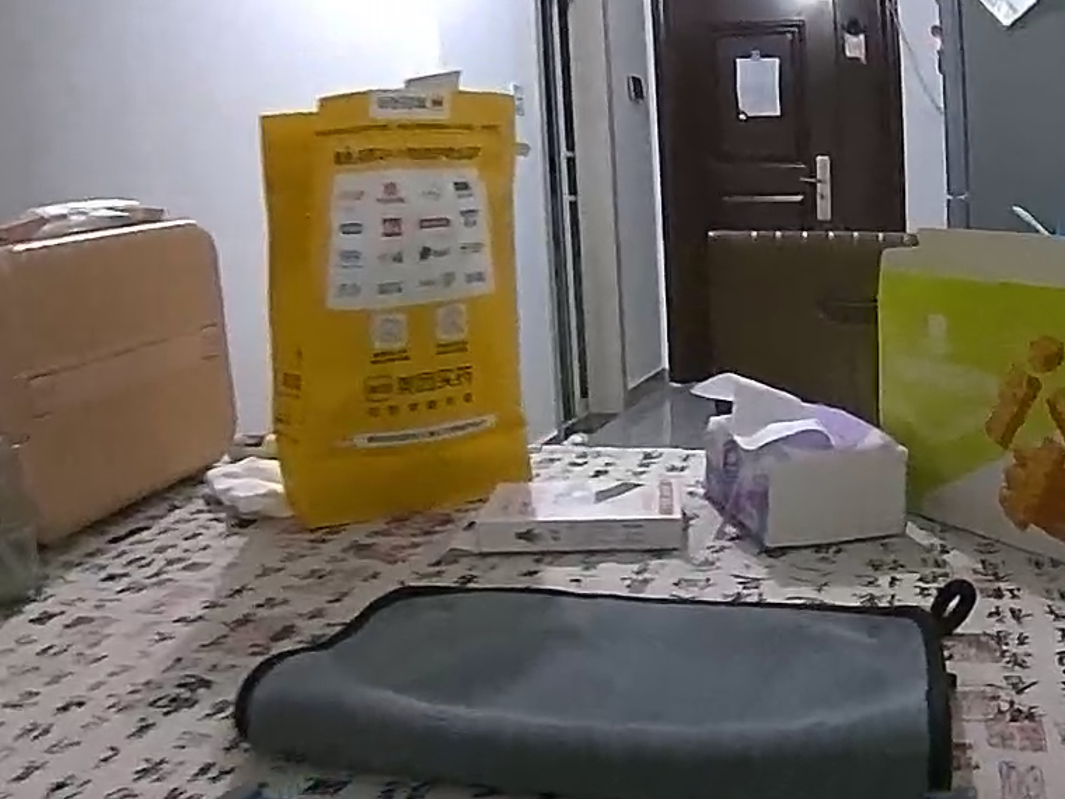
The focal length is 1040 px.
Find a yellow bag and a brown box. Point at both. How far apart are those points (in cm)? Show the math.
Yellow bag: at (387, 188), depth ≈ 65.7 cm
Brown box: at (84, 352), depth ≈ 72.5 cm
Difference across the image ≈ 27.1 cm
Depth difference = 72.5 − 65.7 = 6.8 cm
Distance = √(difference across the image² + depth difference²) = √(27.1² + 6.8²) = 27.9 cm
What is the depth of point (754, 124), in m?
4.670
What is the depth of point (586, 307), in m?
4.256
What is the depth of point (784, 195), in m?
4.750
